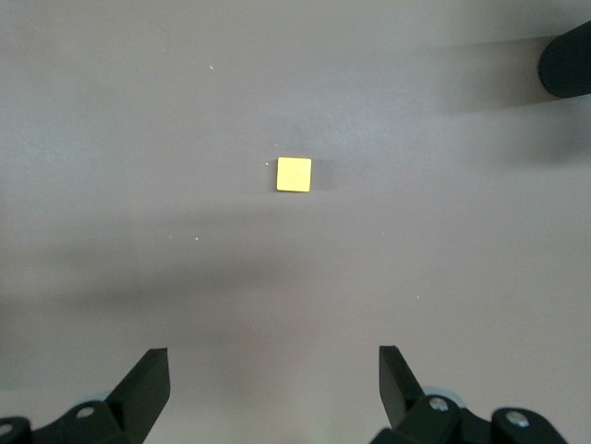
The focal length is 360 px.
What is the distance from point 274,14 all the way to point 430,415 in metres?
0.582

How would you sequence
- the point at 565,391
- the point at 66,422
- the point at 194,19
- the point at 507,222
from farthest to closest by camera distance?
the point at 565,391 > the point at 507,222 > the point at 194,19 > the point at 66,422

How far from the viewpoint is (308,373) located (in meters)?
0.642

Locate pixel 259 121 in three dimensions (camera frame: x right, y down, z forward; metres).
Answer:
(-0.062, -0.162, 0.569)

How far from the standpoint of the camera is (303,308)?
62.1 centimetres

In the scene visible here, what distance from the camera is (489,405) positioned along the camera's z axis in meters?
0.648

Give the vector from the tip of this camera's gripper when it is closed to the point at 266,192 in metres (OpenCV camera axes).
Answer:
(-0.041, -0.110, 0.425)

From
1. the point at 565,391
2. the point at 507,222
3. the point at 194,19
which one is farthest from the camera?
the point at 565,391

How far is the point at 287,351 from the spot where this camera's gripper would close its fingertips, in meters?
0.501

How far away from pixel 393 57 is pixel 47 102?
0.554 meters

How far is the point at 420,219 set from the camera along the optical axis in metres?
0.592

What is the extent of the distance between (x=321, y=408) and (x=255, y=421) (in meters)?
0.126

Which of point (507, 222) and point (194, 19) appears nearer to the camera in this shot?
point (194, 19)

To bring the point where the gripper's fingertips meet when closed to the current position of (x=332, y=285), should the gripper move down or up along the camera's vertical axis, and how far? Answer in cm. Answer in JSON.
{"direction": "down", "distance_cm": 4.6}

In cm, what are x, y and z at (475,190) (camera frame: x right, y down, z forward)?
(29.0, -5.5, 58.2)

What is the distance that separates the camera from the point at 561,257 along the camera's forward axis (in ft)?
1.965

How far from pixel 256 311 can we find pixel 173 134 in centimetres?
32.6

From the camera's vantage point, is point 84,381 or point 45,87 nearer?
point 45,87

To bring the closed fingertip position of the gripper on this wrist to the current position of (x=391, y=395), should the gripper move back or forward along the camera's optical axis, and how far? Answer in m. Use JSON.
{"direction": "back", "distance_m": 0.032}

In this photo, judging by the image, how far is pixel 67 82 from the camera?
1.845 ft

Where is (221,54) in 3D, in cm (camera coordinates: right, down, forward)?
(-11.9, -26.3, 55.2)

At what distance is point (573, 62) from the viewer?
471 mm

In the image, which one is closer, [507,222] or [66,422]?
[66,422]

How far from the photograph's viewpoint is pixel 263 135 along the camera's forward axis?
573mm

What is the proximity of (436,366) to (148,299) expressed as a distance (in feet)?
1.723

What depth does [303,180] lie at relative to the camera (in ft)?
1.763

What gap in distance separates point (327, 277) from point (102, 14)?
0.548 meters
